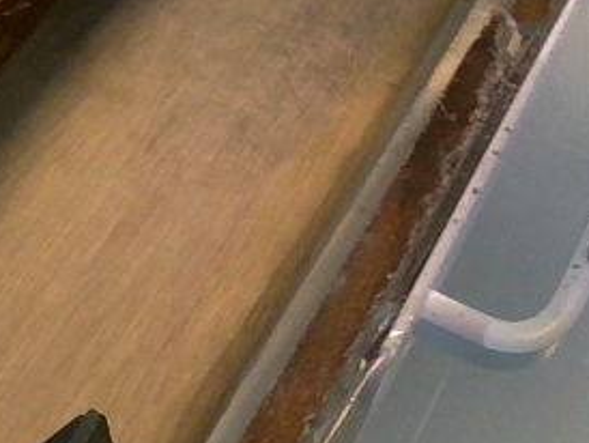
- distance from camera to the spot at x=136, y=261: 8.5in.
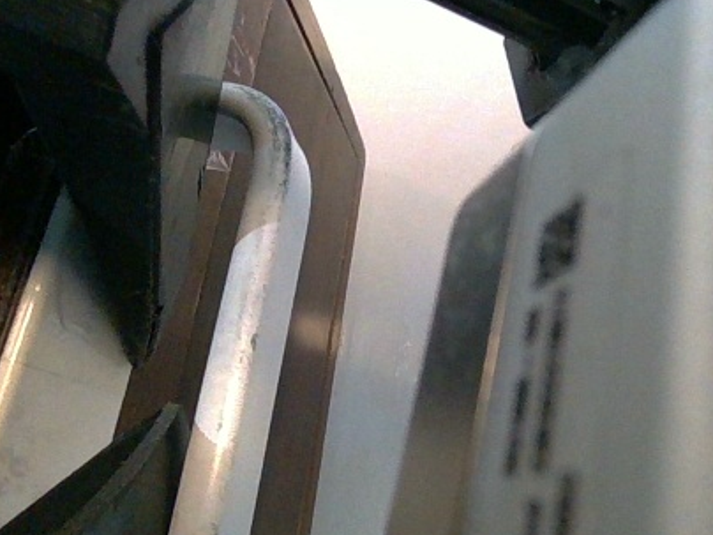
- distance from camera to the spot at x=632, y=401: 2.3in.
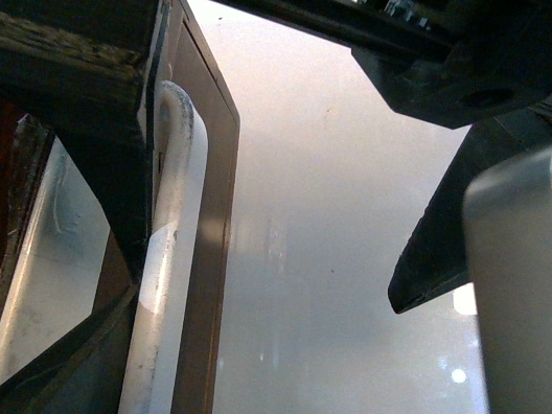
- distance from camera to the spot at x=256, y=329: 10.3in.
